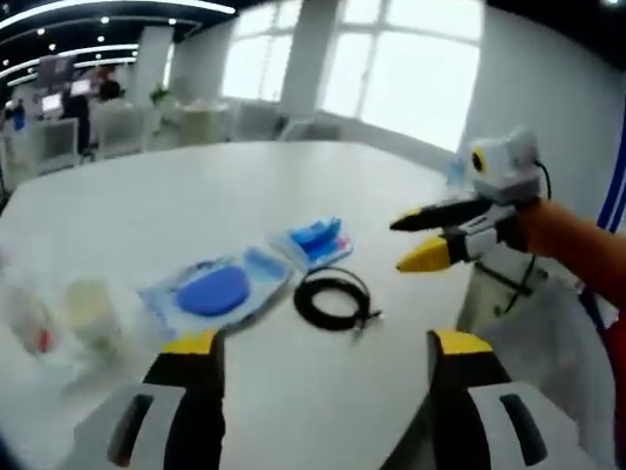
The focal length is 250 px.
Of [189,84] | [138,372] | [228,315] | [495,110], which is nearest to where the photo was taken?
[138,372]

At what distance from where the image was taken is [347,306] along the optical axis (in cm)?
35.9

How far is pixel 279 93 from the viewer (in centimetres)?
303.8

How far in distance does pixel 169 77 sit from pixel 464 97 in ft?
22.307

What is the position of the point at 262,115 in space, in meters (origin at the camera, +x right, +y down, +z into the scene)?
(-0.573, -1.309, 2.478)

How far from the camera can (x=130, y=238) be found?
0.380m

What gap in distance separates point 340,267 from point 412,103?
2.357 metres

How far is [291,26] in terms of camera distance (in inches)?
102.88

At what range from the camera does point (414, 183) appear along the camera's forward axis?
1.176 m

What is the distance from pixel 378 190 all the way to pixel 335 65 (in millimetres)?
2428

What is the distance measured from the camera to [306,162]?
106.3cm

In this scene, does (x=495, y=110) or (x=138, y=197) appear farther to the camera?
(x=495, y=110)

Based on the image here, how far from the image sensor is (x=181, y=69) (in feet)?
15.236

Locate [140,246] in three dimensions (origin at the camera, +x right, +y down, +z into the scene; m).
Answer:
(-0.312, 0.023, 0.370)

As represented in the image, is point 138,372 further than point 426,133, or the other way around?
point 426,133

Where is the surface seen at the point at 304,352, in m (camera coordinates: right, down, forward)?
(-0.012, 0.141, 0.277)

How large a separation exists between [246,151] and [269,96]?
2.712m

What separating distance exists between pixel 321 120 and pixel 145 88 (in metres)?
4.122

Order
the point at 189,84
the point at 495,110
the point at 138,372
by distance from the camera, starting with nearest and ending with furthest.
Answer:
the point at 138,372 → the point at 495,110 → the point at 189,84

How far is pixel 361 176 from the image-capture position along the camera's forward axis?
3.439ft

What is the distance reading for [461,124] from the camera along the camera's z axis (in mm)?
1863

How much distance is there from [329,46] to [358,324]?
10.424ft

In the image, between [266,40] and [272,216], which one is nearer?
[272,216]
